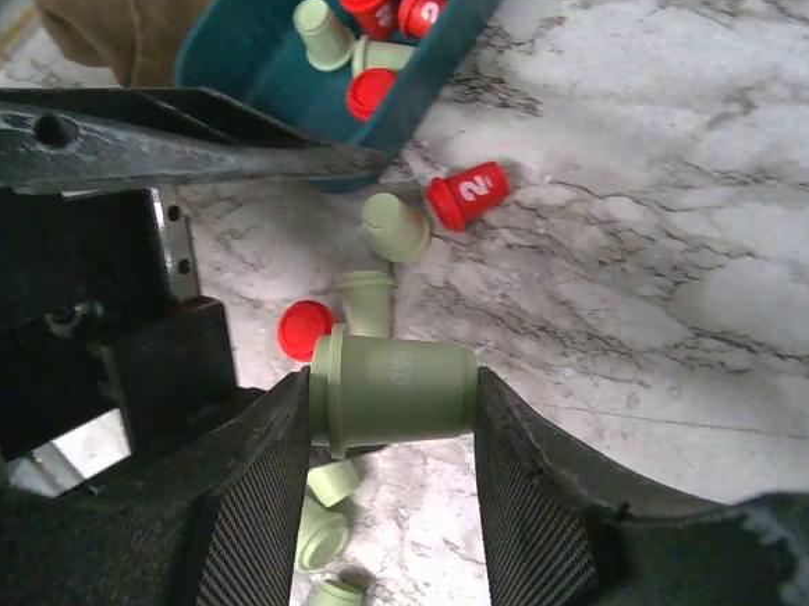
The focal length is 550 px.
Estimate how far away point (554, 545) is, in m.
0.073
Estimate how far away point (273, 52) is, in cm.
41.3
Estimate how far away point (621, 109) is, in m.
0.334
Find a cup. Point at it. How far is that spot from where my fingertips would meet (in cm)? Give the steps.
Where the fingertips would meet: pixel (380, 387), depth ≈ 14.9 cm
Cup: pixel (378, 390), depth ≈ 13.5 cm
Forward = object depth − fingertip depth = 13.5 − 14.9 = -1.4 cm
Right of the fingertips ≈ 0.0 cm
Down from the fingertips ≈ -0.1 cm
Straight-line distance = √(forward² + right² + down²) = √((-1.4)² + 0.0² + (-0.1)²) = 1.4 cm
